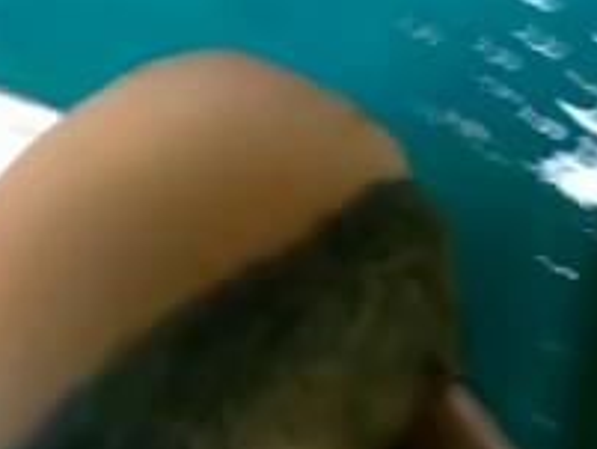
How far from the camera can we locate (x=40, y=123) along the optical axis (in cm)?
11.9

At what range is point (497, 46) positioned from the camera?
11.0cm

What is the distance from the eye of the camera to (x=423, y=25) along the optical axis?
11.2 cm

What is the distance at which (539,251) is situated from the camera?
10.8cm

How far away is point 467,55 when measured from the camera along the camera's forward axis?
4.36 inches

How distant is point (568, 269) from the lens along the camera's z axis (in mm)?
108

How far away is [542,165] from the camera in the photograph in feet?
0.357

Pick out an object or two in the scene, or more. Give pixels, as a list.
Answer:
- tan sponge [197, 423]

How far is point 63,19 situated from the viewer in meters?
0.118
